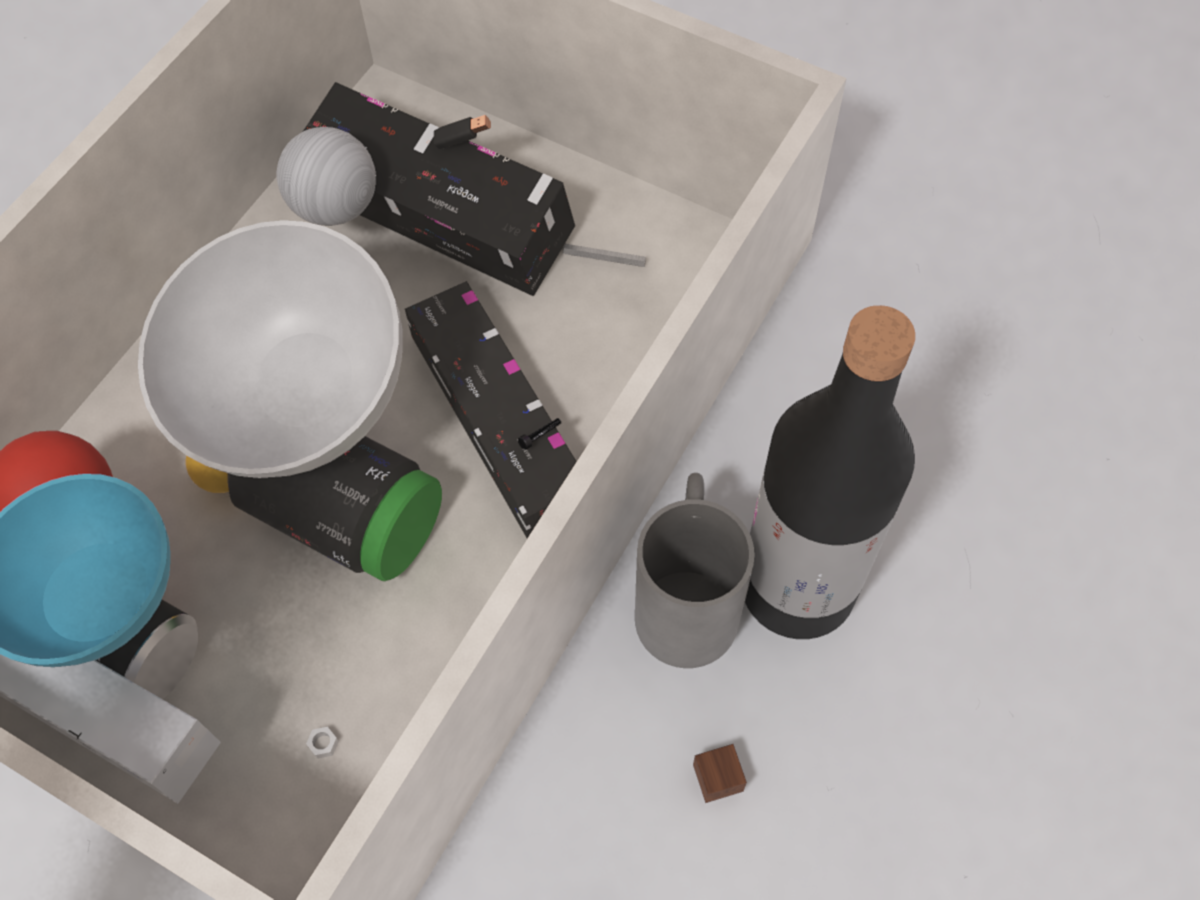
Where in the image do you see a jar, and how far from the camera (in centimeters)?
(350, 508), 79.5 centimeters

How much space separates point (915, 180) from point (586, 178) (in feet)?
0.833

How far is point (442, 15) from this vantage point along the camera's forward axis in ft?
3.183

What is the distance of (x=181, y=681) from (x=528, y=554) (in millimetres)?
283

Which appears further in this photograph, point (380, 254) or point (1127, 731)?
point (380, 254)

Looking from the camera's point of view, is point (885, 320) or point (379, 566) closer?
point (885, 320)

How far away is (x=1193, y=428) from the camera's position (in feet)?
2.969

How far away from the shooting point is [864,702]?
32.15 inches

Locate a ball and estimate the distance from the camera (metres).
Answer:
(326,176), 0.867 metres

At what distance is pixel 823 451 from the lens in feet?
2.139

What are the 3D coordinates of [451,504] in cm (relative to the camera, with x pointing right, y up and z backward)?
(-10.0, -3.7, -88.0)

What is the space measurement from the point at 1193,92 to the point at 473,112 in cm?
57.7

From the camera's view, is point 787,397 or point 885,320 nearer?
point 885,320

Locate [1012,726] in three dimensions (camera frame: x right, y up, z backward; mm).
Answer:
(255, -171, -809)

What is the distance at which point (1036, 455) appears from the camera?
89.6 centimetres

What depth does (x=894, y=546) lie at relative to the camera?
0.866 meters

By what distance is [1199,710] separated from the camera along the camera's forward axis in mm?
812

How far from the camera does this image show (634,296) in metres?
0.957

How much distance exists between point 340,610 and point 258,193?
35.1cm
